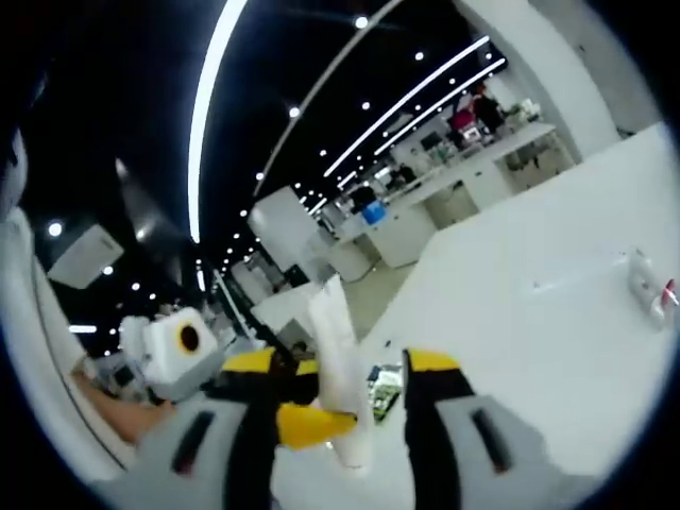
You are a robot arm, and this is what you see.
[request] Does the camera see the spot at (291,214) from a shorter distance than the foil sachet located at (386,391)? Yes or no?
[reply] no
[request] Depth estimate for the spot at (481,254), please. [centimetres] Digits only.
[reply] 57.8
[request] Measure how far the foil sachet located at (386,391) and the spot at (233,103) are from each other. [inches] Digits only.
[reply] 118.2
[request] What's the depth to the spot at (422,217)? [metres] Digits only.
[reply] 2.634
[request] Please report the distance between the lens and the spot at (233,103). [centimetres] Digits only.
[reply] 202.3
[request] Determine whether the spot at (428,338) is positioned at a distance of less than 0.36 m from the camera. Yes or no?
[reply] no
